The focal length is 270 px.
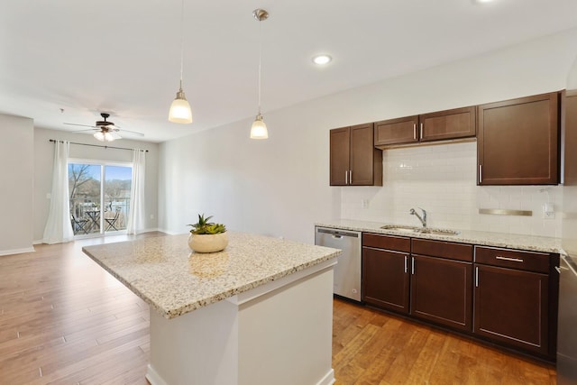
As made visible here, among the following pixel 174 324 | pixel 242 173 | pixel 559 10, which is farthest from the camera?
pixel 242 173

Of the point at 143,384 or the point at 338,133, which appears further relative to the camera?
the point at 338,133

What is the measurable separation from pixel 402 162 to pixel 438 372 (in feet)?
7.10

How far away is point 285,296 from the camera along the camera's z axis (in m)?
1.52

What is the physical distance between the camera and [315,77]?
10.9ft

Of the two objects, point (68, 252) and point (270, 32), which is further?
point (68, 252)

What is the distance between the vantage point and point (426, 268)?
2602 mm

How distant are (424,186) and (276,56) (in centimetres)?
221

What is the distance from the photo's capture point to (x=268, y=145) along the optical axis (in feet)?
15.8

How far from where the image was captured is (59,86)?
3633 millimetres

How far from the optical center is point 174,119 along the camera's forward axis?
1.85m

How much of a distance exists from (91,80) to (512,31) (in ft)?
15.3

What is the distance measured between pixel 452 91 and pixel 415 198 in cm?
124

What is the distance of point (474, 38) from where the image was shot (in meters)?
2.47

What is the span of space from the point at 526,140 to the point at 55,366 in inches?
167

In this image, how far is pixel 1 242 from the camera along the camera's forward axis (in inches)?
203

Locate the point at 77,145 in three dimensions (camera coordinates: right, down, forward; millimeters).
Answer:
(-5303, -1181, 6734)

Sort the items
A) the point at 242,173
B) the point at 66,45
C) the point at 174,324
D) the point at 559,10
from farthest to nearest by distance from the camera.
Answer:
the point at 242,173
the point at 66,45
the point at 559,10
the point at 174,324

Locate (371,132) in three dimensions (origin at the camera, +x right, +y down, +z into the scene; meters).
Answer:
(1.00, -0.72, 3.20)

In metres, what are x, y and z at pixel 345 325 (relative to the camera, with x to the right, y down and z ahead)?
(0.58, 1.34, 2.71)

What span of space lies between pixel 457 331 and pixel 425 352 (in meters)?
0.50

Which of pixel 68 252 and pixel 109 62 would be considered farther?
pixel 68 252

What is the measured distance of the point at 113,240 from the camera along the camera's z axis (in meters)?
6.79
